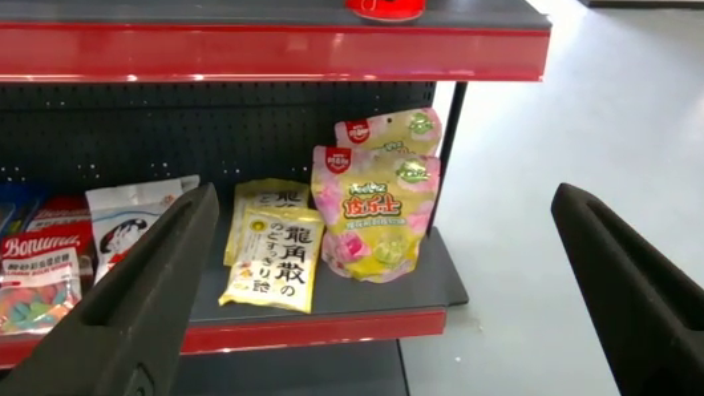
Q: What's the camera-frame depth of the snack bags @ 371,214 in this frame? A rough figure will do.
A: 62cm
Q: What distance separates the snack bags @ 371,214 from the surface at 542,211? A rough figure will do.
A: 121cm
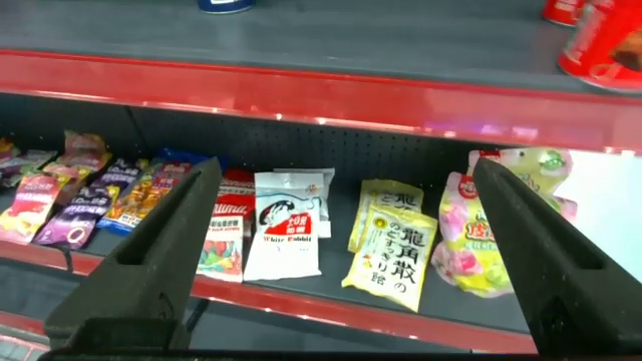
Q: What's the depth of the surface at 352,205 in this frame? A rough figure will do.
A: 72cm
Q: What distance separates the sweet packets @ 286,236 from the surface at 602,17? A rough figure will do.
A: 51cm
